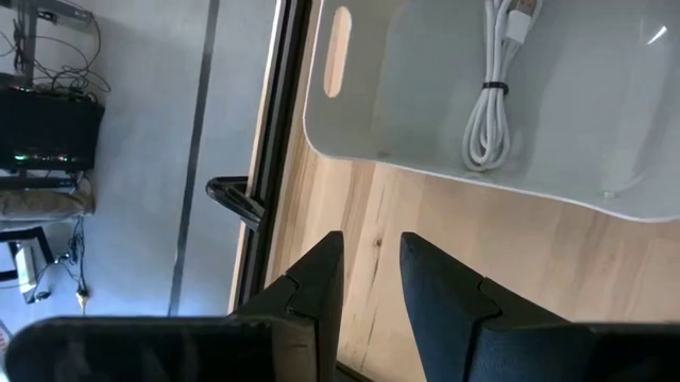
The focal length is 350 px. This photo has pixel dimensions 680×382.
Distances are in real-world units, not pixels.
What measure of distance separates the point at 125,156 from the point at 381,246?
2284 mm

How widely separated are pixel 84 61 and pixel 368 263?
2823 mm

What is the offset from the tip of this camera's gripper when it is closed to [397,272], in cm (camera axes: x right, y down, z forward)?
(3.4, 4.3, 16.5)

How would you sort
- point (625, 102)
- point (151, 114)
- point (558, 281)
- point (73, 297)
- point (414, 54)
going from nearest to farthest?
point (625, 102) < point (558, 281) < point (414, 54) < point (151, 114) < point (73, 297)

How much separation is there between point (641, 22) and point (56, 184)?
2857mm

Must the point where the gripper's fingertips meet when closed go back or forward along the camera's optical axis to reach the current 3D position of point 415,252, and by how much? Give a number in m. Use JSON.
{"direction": "back", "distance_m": 0.021}

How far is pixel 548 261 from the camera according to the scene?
0.720 ft

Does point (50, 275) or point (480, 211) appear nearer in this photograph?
point (480, 211)

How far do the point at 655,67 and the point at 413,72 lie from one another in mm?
140

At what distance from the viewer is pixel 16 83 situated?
2036mm

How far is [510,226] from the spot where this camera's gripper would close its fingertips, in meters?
0.16

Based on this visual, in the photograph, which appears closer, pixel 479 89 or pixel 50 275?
pixel 479 89

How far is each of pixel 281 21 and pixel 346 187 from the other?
6.38 inches

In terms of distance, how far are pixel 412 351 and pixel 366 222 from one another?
10.8 cm

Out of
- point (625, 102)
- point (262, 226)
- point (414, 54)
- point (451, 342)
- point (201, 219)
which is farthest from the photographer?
point (201, 219)

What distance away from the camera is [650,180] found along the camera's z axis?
7.38 inches

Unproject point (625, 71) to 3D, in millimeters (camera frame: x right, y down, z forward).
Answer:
(162, -70, 195)

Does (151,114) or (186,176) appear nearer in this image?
(186,176)

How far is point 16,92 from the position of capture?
1881 mm

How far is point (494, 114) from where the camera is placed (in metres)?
0.22

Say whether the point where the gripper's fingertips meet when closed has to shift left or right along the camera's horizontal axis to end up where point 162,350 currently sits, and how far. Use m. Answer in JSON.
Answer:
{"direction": "left", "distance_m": 0.028}

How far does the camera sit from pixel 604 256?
0.670 ft

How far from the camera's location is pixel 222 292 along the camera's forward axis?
166.6 cm

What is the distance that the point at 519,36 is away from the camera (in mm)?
210

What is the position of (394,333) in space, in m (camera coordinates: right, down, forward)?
(0.042, 0.113, 0.277)

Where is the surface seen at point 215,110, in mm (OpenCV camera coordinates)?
(-619, -405, 1670)

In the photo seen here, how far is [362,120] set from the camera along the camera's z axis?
0.851 feet
